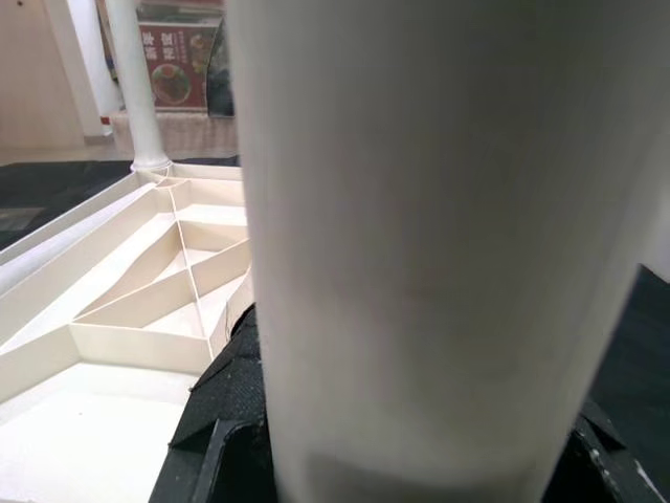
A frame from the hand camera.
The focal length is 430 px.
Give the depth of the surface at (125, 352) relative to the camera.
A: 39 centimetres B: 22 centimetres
B
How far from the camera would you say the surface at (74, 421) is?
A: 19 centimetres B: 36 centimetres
A
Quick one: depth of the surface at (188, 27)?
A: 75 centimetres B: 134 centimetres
A
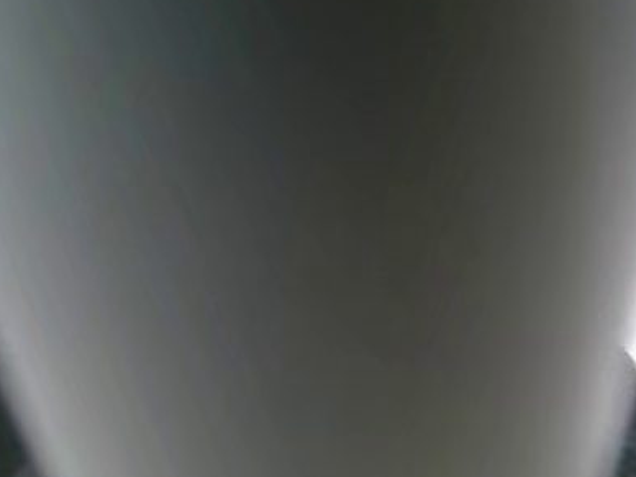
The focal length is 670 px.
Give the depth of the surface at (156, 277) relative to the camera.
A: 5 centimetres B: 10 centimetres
A
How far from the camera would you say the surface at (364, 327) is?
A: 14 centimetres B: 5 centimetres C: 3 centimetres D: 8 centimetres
B
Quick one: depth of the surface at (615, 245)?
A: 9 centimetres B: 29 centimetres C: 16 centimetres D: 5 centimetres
D
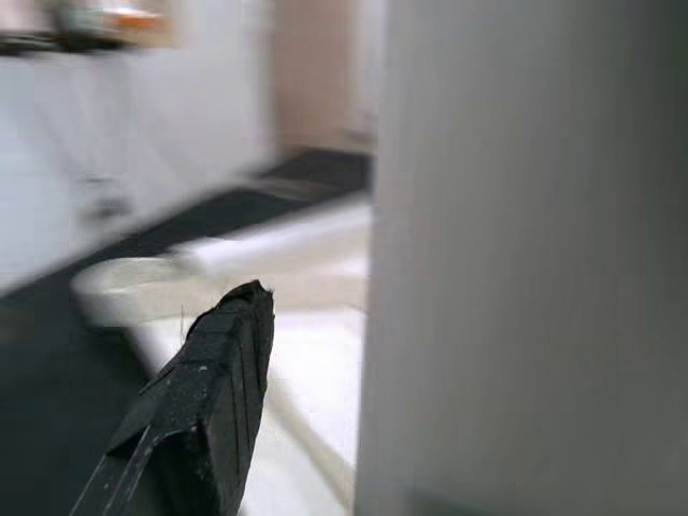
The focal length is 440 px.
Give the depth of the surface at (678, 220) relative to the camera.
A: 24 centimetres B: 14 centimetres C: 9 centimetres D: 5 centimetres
D
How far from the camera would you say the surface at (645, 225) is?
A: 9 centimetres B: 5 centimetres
B
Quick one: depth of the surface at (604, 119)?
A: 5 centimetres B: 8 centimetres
A
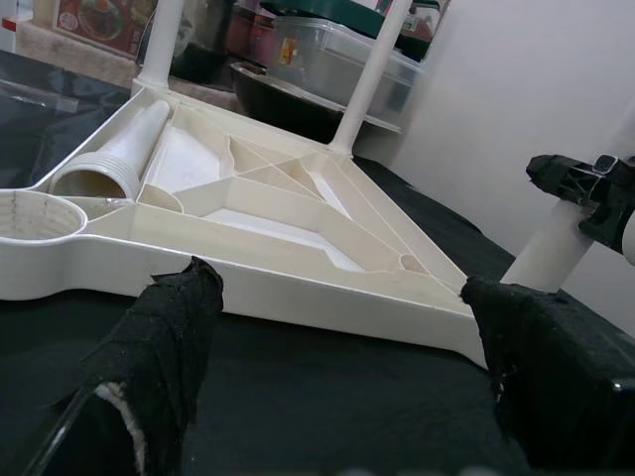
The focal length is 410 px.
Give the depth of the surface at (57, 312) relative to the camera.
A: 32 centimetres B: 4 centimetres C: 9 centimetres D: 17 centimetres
D
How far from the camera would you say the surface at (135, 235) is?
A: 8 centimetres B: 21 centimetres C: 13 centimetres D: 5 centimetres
B
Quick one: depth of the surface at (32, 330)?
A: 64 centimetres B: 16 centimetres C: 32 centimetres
B
